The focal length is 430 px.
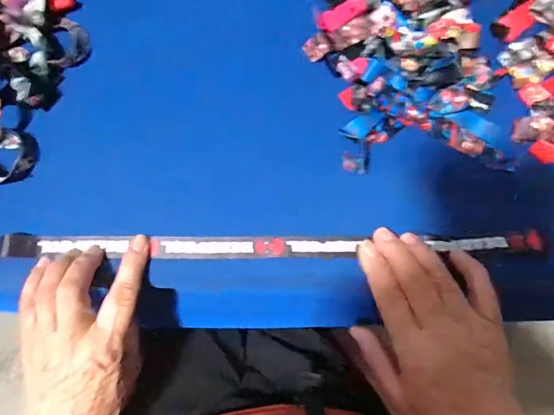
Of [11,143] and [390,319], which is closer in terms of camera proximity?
[390,319]

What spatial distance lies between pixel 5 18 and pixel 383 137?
0.35 m

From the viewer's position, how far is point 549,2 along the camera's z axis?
0.40m

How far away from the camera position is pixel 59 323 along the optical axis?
0.32 m

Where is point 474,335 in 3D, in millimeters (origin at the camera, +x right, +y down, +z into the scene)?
(145, 95, 322)

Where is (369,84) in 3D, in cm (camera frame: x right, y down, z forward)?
(8.0, -10.6, 37.4)

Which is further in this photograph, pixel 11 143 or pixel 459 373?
pixel 11 143

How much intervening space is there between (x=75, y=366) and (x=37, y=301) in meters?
0.06

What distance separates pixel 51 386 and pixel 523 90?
0.46 metres

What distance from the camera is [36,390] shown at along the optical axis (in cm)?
32.2

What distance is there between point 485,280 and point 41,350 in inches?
13.55

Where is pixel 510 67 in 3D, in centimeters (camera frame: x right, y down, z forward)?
(20.9, -12.6, 39.4)

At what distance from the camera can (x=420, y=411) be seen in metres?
0.32

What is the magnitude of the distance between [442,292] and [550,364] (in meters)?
1.03

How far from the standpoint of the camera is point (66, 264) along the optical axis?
1.101ft

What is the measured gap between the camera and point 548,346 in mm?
1119

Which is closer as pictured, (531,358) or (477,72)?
(477,72)

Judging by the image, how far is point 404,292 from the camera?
338 millimetres

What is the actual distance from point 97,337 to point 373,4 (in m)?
0.36

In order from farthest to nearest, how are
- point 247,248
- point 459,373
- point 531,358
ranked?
point 531,358 → point 247,248 → point 459,373

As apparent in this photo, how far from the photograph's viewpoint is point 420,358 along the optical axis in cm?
32.7

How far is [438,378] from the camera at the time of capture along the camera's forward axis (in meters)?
0.32

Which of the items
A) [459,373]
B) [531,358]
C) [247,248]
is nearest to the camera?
[459,373]
